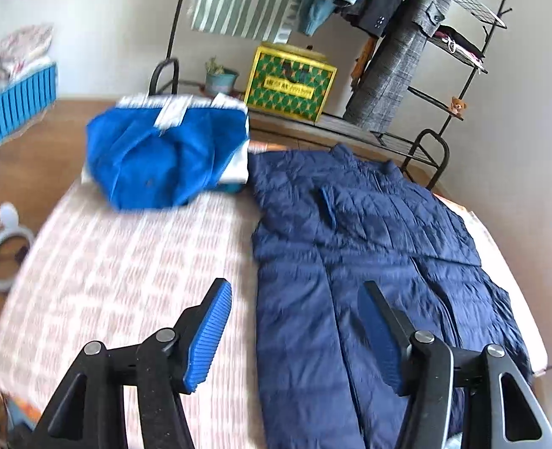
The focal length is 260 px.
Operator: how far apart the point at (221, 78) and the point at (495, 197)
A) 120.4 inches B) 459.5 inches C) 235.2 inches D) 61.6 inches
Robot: D)
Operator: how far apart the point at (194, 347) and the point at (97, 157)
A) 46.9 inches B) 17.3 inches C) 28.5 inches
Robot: B)
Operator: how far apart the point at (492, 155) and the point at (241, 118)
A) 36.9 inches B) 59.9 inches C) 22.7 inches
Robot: B)
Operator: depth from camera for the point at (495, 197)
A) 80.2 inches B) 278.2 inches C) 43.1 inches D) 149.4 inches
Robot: C)
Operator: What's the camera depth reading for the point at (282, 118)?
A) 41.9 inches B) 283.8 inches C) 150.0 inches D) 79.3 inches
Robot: A)
